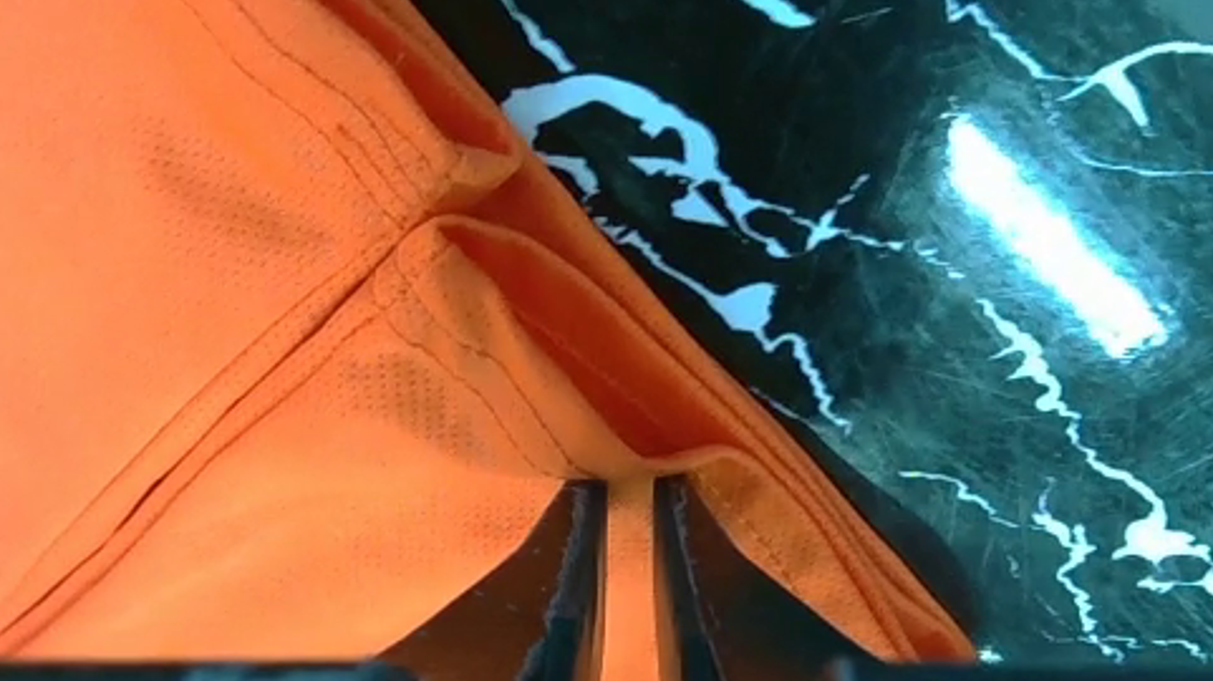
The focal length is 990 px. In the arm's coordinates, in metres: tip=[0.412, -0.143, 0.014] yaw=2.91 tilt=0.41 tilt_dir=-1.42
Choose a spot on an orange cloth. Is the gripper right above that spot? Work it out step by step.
Orange cloth: at (228, 339)
Going straight down, the gripper lands at: (626, 497)
Gap right in the picture ≈ -0.058 m
Gap up in the picture ≈ 0.023 m
Picture right, in the arm's axes = (cos(yaw), sin(yaw)) = (cos(2.91), sin(2.91)) = (-0.973, 0.230)
Picture up, in the arm's axes = (-sin(yaw), cos(yaw)) = (-0.230, -0.973)
Move = gap right × picture right + gap up × picture up = -0.058 × (-0.973, 0.230) + 0.023 × (-0.230, -0.973) = (0.051, -0.036) m
New position = tip + move = (0.412, -0.143) + (0.051, -0.036) = (0.463, -0.179) m
Length of the move = √(0.051² + (-0.036)²) = 0.062 m
Lined up (within 0.02 m)? 0.062 ≥ 0.02, so no
